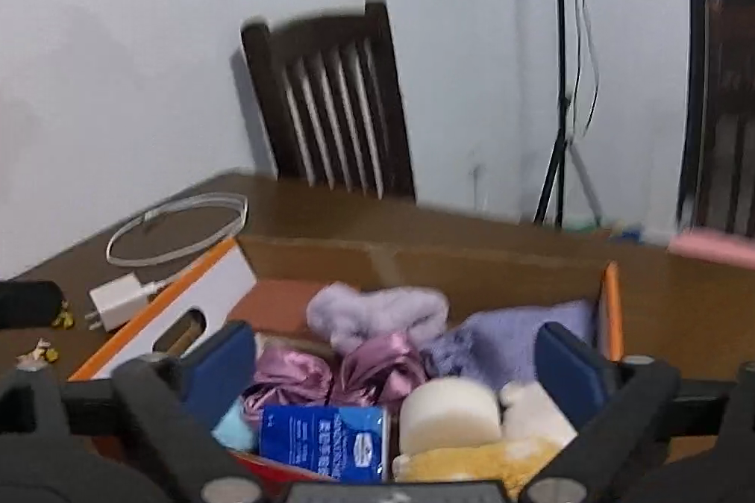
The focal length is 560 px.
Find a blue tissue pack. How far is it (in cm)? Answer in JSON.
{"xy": [330, 440], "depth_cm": 29.2}
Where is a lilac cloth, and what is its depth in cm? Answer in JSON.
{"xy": [348, 316], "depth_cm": 37.4}
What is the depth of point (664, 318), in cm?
42.9
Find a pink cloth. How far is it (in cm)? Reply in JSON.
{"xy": [703, 239], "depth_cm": 102.2}
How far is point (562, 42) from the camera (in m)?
1.58
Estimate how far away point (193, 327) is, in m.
0.42
